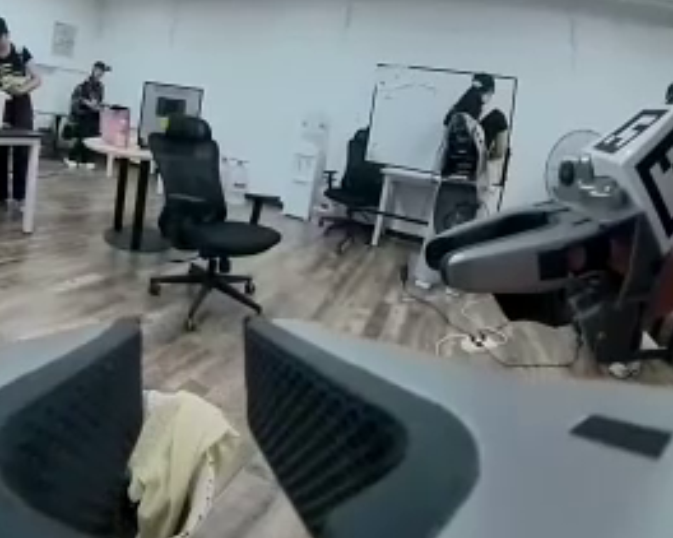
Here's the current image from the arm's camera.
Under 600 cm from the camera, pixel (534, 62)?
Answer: yes
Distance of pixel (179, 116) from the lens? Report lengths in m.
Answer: 2.036 m
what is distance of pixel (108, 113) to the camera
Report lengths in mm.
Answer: 2092 mm
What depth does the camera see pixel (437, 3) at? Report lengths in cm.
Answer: 359.2 cm
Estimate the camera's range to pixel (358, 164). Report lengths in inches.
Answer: 159.8 in
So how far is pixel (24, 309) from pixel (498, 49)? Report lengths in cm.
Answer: 452.0 cm
